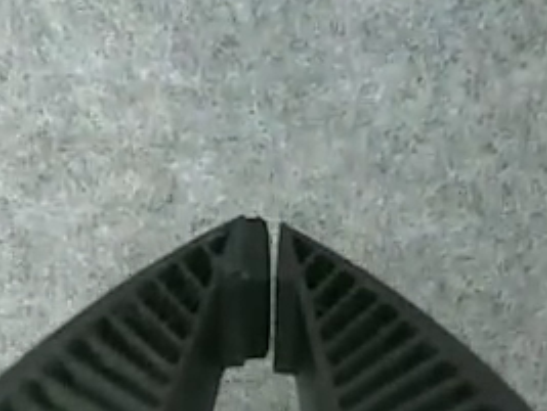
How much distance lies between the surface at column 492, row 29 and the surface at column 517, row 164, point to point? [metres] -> 0.035
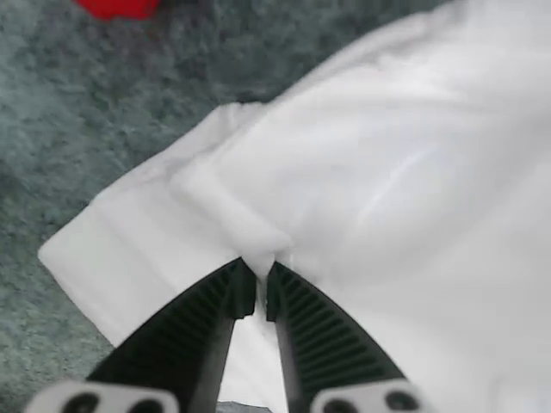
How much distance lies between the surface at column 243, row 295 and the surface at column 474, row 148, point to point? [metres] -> 0.076
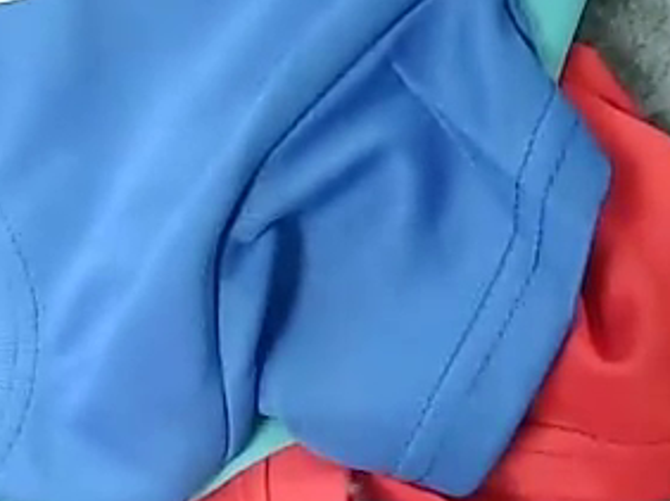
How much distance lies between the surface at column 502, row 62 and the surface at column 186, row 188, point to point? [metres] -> 0.067
